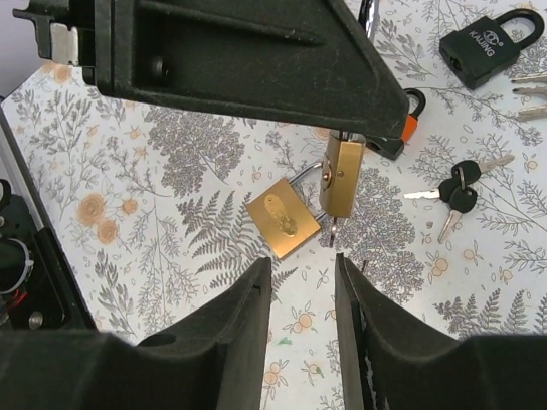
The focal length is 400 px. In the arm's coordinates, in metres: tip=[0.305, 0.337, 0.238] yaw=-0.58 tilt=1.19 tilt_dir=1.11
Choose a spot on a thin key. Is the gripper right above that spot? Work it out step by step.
Thin key: at (448, 186)
Where the gripper would land: (376, 308)
Error right in the image: about 0.071 m
Error up in the image: about 0.104 m
Image right, in the arm's axes = (cos(yaw), sin(yaw)) = (cos(-0.58), sin(-0.58)) = (0.836, -0.548)
Image up, in the arm's axes = (-sin(yaw), cos(yaw)) = (0.548, 0.836)
Move = error right * image right + error up * image up = 0.071 * (0.836, -0.548) + 0.104 * (0.548, 0.836) = (0.116, 0.048) m
Goal = tip + move = (0.305, 0.337) + (0.116, 0.048) = (0.421, 0.385) m
Distance to move = sqrt(0.116^2 + 0.048^2) = 0.126 m
Lined up (within 0.02 m)? 0.126 >= 0.02, so no
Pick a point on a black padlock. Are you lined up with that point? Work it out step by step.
Black padlock: at (478, 50)
Where the gripper would land: (376, 308)
Error right in the image: about 0.107 m
Error up in the image: about 0.222 m
Image right, in the arm's axes = (cos(yaw), sin(yaw)) = (cos(-0.58), sin(-0.58)) = (0.836, -0.548)
Image up, in the arm's axes = (-sin(yaw), cos(yaw)) = (0.548, 0.836)
Move = error right * image right + error up * image up = 0.107 * (0.836, -0.548) + 0.222 * (0.548, 0.836) = (0.211, 0.127) m
Goal = tip + move = (0.305, 0.337) + (0.211, 0.127) = (0.516, 0.464) m
Distance to move = sqrt(0.211^2 + 0.127^2) = 0.246 m
Lined up (within 0.02 m)? 0.246 >= 0.02, so no
